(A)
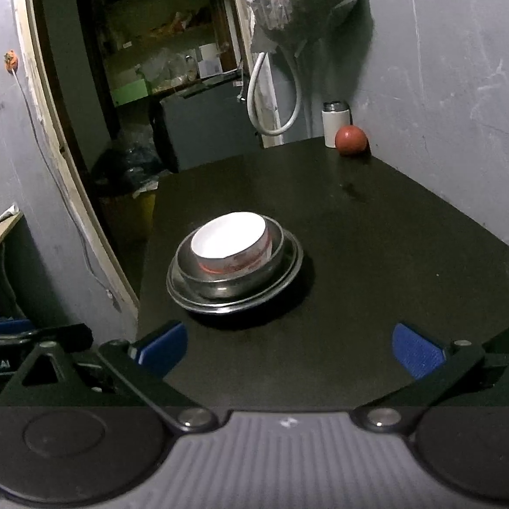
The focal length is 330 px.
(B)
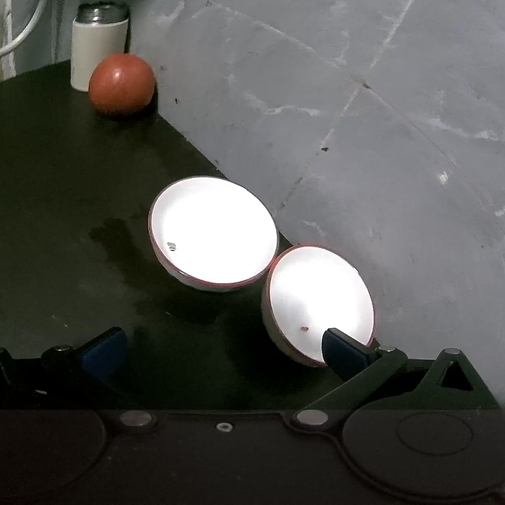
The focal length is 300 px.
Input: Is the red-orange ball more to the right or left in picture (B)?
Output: left
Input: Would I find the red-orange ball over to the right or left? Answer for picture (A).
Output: right
